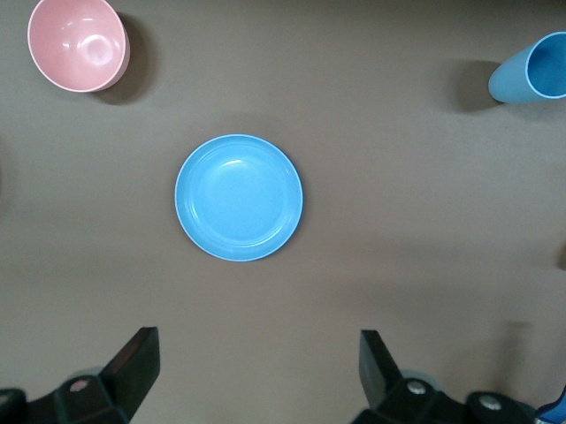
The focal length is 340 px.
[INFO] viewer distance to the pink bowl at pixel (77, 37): 50.4cm
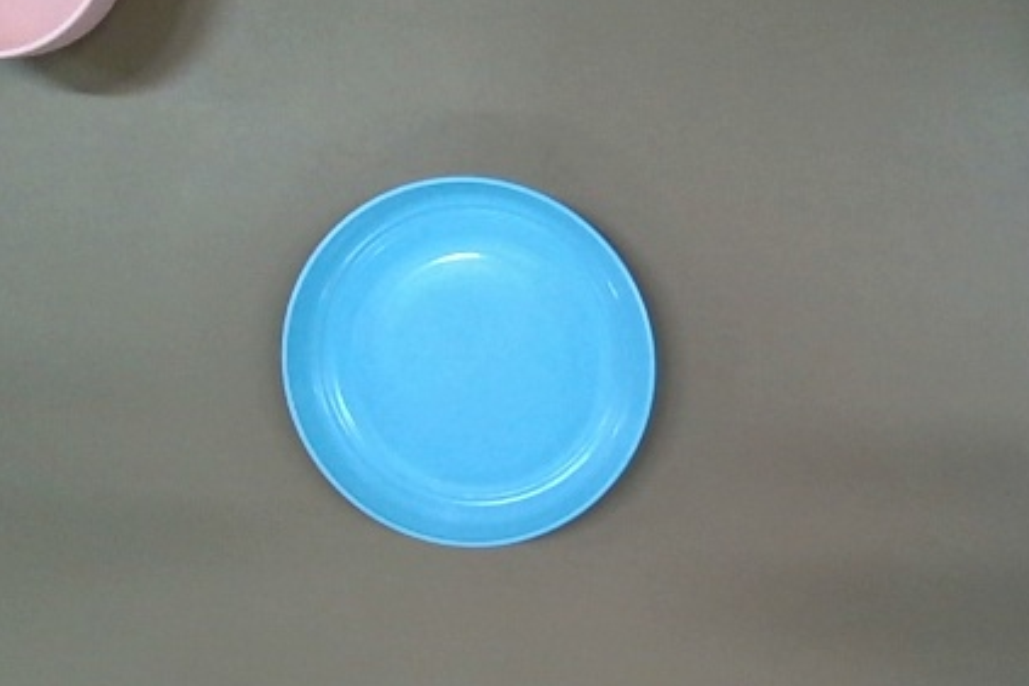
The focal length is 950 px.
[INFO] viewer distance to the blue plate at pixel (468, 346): 51.6cm
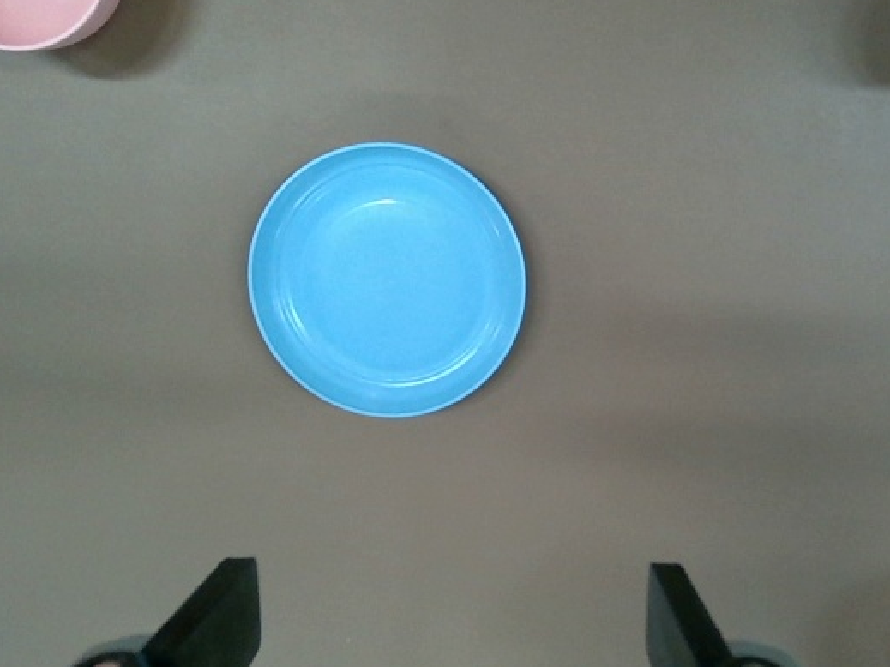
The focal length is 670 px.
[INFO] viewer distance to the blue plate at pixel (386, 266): 48.9cm
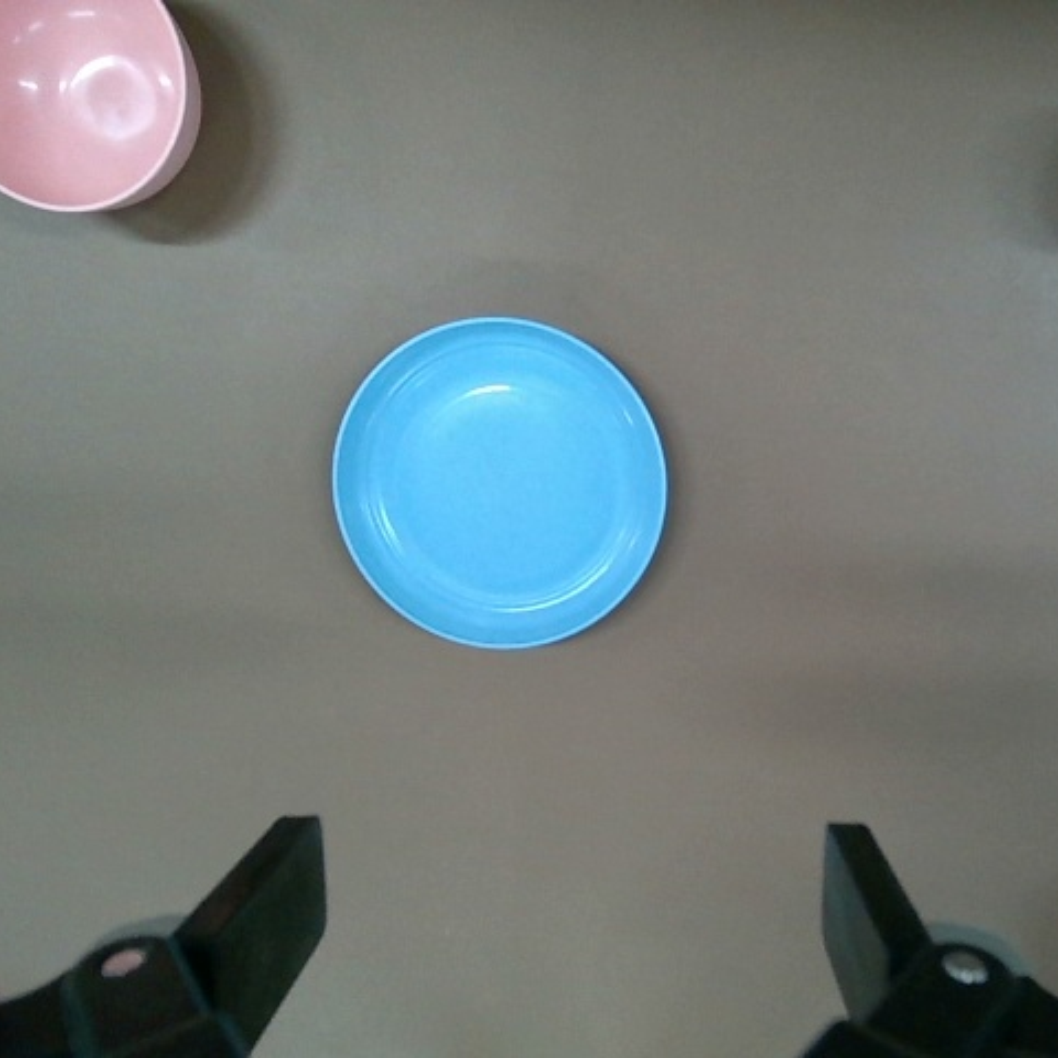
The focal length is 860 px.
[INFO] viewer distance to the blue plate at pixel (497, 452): 52.0cm
